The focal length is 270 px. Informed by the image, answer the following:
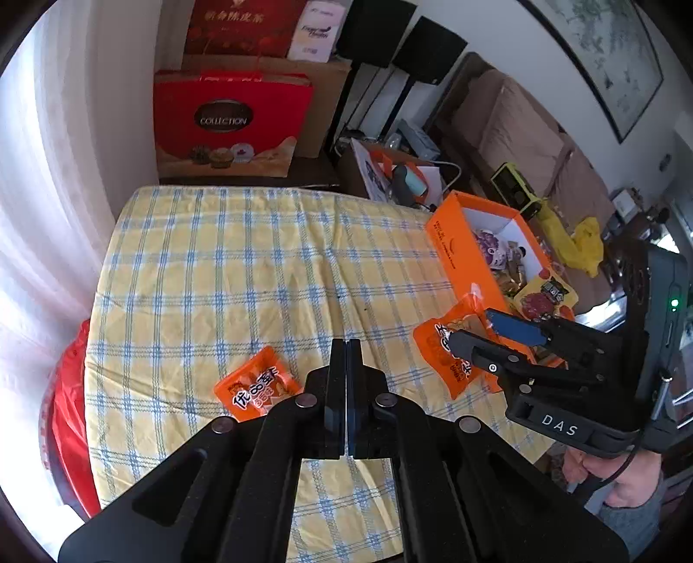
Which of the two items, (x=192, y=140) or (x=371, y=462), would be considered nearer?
(x=371, y=462)

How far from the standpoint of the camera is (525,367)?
4.52 inches

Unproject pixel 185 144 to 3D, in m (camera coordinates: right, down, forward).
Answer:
(-0.320, -0.271, 0.418)

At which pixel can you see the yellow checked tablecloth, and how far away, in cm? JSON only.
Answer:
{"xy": [243, 277], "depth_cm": 23.4}

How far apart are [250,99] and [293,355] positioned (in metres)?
0.45

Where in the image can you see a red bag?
(65, 416)

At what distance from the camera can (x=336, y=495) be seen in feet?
0.52

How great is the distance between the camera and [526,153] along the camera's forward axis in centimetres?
78.1

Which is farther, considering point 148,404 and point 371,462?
point 371,462

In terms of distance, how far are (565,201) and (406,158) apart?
3.450 feet

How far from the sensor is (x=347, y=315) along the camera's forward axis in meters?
0.25

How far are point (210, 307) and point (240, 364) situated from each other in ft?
0.19

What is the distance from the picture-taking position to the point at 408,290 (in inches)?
11.61

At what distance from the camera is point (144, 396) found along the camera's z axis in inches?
5.92

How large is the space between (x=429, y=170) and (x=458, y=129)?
0.32 m

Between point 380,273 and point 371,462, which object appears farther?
point 380,273

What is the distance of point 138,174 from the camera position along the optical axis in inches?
11.47

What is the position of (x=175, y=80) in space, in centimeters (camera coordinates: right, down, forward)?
(-29.6, -34.9, 29.7)

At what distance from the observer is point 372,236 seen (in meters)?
0.32
